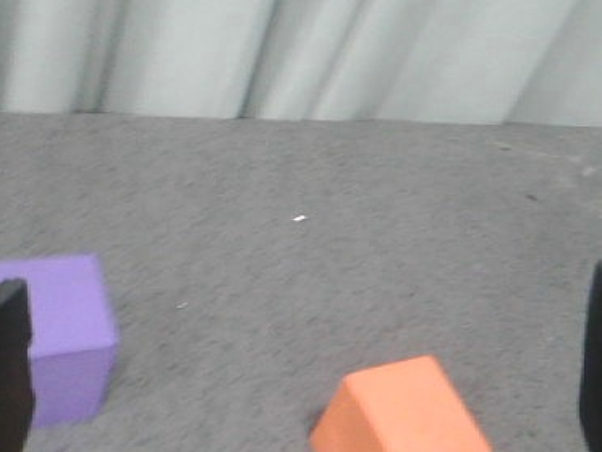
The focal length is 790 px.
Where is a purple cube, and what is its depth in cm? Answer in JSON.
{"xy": [72, 352], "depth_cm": 38.0}
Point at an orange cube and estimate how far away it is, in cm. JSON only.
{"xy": [398, 444], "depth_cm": 39.2}
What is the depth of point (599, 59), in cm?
84.4
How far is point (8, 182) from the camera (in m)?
0.540
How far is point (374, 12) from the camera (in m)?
0.670
